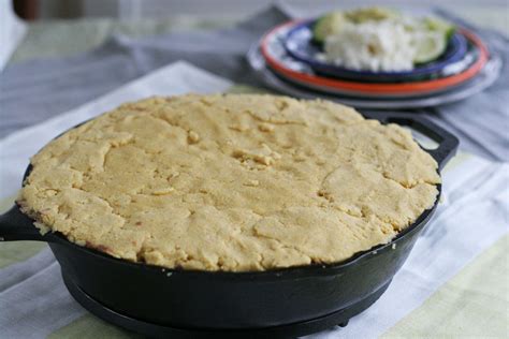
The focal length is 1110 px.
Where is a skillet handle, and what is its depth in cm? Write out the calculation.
Position in the image: (427, 131)
Edge pixels: (366, 114), (455, 151)
Span in the image = √((455 - 366)² + (151 - 114)²) = 96 px
True span ≈ 7.5 cm
Depth = focal length × true span / span in the image = 1110 × 7.5 / 96 = 86.7 cm
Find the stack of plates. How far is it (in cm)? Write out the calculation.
Position in the image: (367, 87)
Edge pixels: (249, 63), (494, 78)
Span in the image = √((494 - 249)² + (78 - 63)²) = 245 px
True span ≈ 23.2 cm
Depth = focal length × true span / span in the image = 1110 × 23.2 / 245 = 105.1 cm
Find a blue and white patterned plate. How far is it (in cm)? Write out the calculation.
Position in the image: (420, 72)
Edge pixels: (285, 48), (463, 63)
Span in the image = √((463 - 285)² + (63 - 48)²) = 179 px
True span ≈ 17.3 cm
Depth = focal length × true span / span in the image = 1110 × 17.3 / 179 = 107.3 cm
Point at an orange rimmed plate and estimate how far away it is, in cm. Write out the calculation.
Position in the image: (359, 87)
Edge pixels: (266, 61), (470, 78)
Span in the image = √((470 - 266)² + (78 - 61)²) = 205 px
True span ≈ 19.3 cm
Depth = focal length × true span / span in the image = 1110 × 19.3 / 205 = 104.5 cm
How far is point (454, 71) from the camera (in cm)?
105.0
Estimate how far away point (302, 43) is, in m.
1.108
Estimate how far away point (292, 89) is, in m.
1.051
